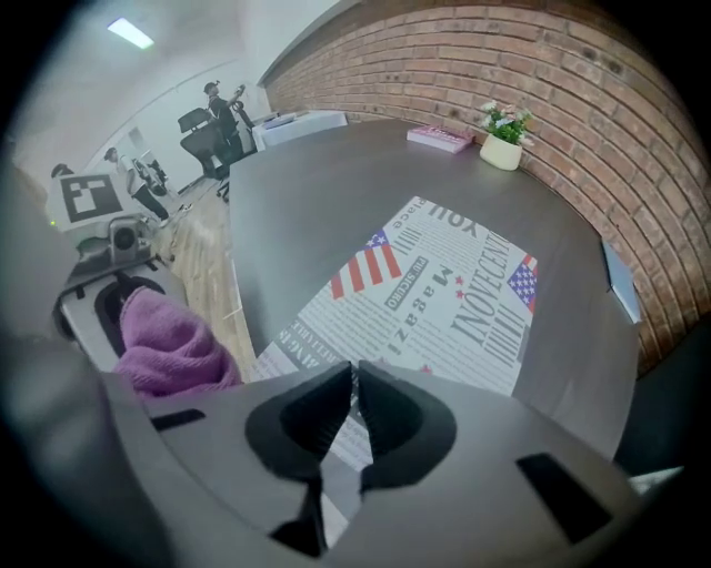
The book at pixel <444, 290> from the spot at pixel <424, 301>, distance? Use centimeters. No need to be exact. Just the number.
2
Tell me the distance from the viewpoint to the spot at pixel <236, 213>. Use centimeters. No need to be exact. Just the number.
28
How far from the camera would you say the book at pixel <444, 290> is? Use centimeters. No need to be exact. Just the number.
13
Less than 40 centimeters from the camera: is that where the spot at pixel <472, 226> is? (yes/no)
yes
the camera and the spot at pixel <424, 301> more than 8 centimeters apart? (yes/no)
yes
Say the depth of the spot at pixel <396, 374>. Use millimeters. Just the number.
82
